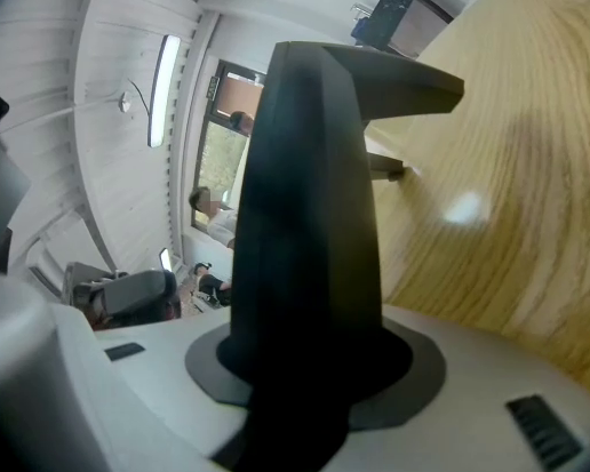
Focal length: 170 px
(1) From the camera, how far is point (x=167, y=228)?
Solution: 317.3 centimeters
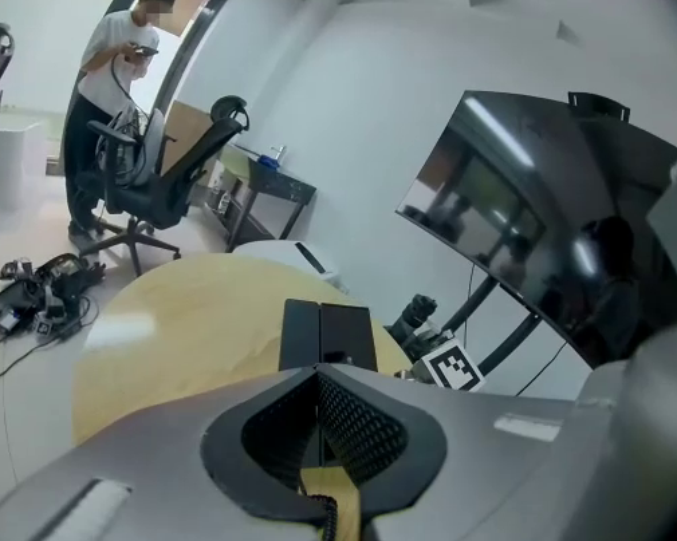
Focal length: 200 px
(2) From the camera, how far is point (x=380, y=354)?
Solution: 41.8 centimeters
